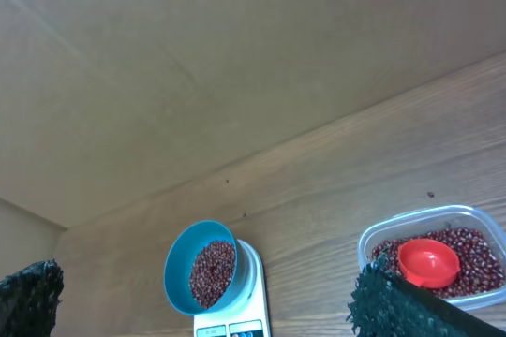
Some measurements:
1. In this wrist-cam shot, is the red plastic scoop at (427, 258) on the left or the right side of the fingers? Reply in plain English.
It's right for the red plastic scoop at (427, 258).
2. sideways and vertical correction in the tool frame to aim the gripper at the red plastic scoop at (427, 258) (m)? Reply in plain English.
Move the gripper 0.287 m right and 0.208 m down.
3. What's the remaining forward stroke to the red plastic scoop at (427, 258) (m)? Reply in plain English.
Looks like 0.246 m.
